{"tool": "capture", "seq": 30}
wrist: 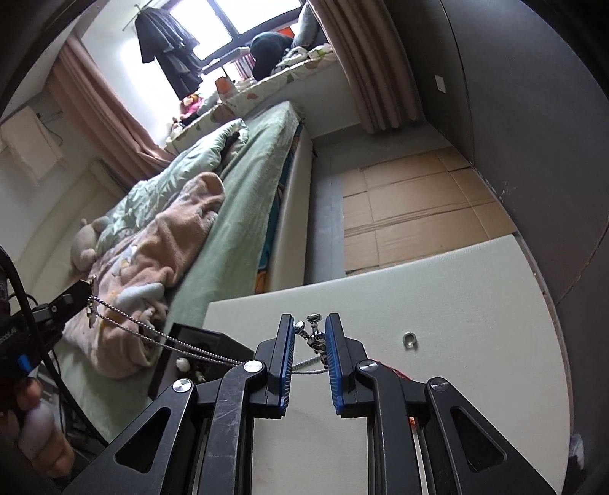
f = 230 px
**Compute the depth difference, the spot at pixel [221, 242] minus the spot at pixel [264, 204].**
-16.3cm

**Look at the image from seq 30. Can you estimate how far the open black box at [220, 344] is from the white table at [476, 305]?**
25.8cm

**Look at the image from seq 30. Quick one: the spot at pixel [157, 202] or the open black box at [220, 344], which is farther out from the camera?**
The spot at pixel [157, 202]

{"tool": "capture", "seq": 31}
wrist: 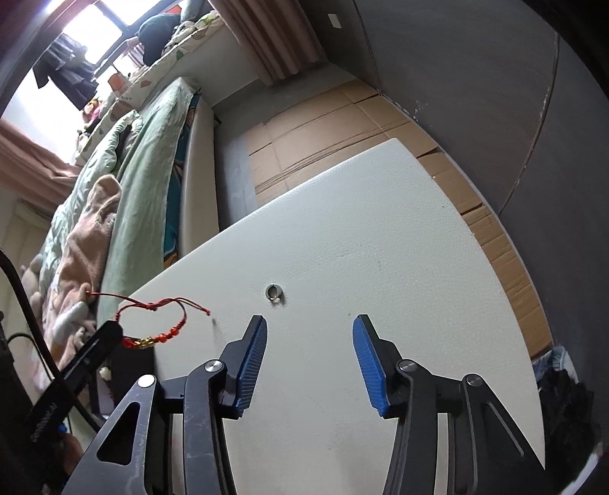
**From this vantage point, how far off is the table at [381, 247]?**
15.9cm

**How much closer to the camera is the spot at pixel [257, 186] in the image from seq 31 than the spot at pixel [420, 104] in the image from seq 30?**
25.9cm

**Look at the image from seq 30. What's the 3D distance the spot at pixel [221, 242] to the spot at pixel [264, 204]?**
20.9cm

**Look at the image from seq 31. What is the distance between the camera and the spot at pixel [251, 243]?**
20.7cm

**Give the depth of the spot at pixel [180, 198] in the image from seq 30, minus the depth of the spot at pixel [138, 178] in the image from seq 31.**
11.2cm

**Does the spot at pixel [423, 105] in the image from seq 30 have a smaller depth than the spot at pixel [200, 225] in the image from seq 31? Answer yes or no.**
No

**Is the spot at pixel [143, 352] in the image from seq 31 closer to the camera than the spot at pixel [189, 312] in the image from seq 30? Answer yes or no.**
Yes

